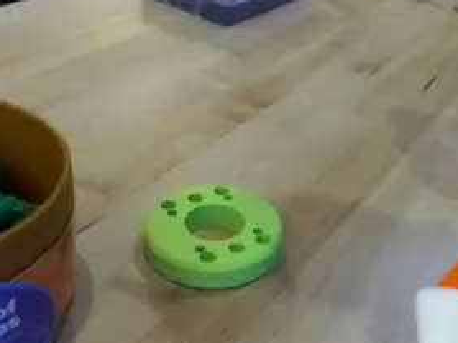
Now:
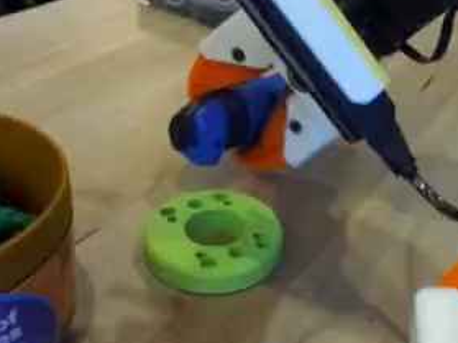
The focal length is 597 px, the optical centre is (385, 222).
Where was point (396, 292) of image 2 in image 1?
[395, 292]
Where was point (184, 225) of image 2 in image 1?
[184, 219]
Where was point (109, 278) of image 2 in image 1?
[108, 269]
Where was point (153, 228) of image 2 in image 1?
[153, 221]
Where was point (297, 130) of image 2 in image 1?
moved
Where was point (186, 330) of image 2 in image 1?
[184, 324]
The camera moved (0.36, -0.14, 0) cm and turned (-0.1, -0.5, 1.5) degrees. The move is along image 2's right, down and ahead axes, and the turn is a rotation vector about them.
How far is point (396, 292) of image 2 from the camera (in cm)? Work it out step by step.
Same point in image 1: (395, 292)
Lens distortion: small
With the camera's turn undone = (395, 292) rotated by (0.1, 0.5, -1.5) degrees = (402, 291)
Shift in x = 402 - 396 = 6 px, too small to triangulate
Depth ≈ 40.3 cm
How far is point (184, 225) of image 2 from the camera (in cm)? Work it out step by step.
Same point in image 1: (184, 219)
Lens distortion: small
With the camera's turn undone = (184, 219) rotated by (0.1, 0.5, -1.5) degrees = (190, 223)
Shift in x = 190 - 184 = 6 px, too small to triangulate
Depth ≈ 39.1 cm
